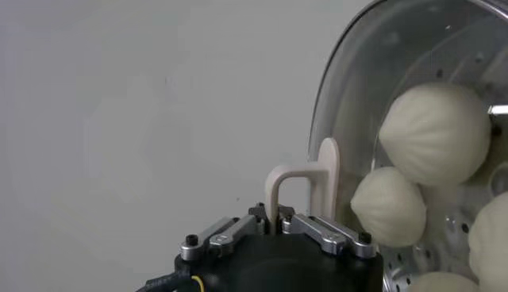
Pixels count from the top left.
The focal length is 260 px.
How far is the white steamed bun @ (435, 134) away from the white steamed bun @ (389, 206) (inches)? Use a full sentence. A string stretched from the white steamed bun @ (435, 134) to the white steamed bun @ (389, 206) would measure 3.4in.
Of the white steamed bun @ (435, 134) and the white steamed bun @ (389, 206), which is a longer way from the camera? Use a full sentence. Checking the white steamed bun @ (435, 134) against the white steamed bun @ (389, 206), the farther from the camera turns out to be the white steamed bun @ (389, 206).
